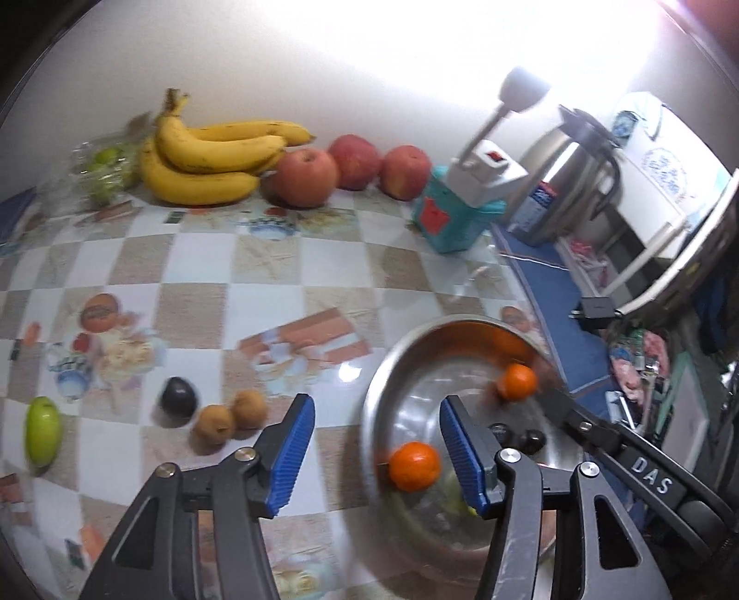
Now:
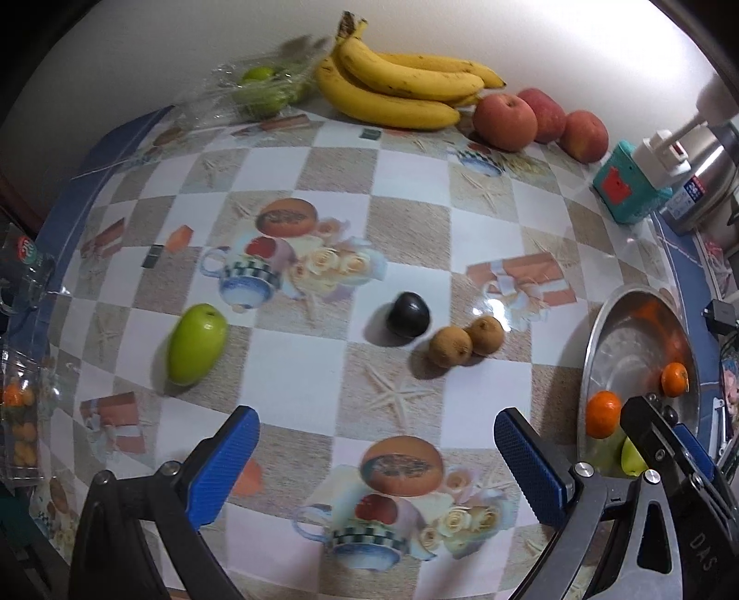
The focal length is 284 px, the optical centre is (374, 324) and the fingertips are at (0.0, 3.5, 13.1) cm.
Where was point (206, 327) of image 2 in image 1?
[45, 416]
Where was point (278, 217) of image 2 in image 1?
[93, 313]
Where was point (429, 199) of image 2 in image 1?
[210, 279]
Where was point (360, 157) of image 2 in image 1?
[158, 245]
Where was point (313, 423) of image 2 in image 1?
[127, 498]
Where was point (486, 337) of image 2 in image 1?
[242, 412]
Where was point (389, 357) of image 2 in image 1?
[173, 437]
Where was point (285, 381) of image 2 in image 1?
[104, 461]
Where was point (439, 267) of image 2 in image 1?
[210, 347]
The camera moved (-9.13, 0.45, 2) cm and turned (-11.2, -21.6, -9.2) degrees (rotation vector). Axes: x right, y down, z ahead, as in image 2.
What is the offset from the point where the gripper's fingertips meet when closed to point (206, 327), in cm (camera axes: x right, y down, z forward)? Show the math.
Match in image 1: (45, 416)
Lens distortion: too large to triangulate
Depth by eye ≈ 15.3 cm
Right of the camera ≈ -10.3 cm
Down from the camera ≈ 0.1 cm
Offset = (right, down, depth) - fingertips = (-10.3, 0.1, 15.3) - (0.0, 3.5, 13.1) = (-10.3, -3.4, 2.2) cm
Is that point where the fingertips would close? no
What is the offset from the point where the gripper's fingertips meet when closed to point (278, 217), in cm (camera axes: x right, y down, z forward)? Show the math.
Match in image 1: (93, 313)
Lens distortion: too large to triangulate
Depth by eye ≈ 21.0 cm
Right of the camera ≈ -7.8 cm
Down from the camera ≈ -8.7 cm
Offset = (right, down, depth) - fingertips = (-7.8, -8.7, 21.0) - (0.0, 3.5, 13.1) = (-7.8, -12.2, 7.9) cm
Is that point where the fingertips would close? no
